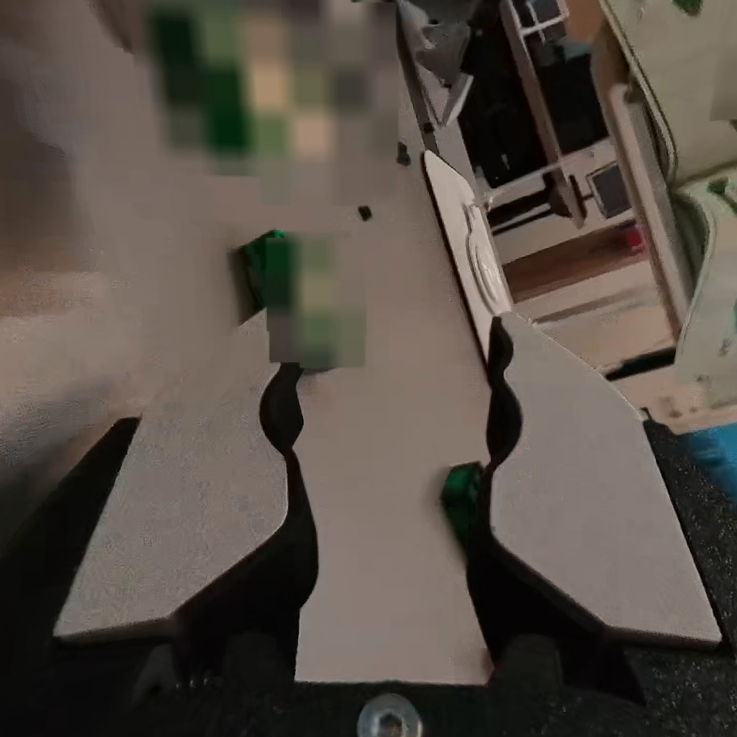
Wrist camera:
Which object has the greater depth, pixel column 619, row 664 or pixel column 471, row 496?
Pixel column 471, row 496

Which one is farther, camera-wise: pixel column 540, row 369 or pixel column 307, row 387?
Pixel column 307, row 387

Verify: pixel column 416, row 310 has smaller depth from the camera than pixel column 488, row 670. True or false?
False

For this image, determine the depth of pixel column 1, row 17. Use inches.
5.4in

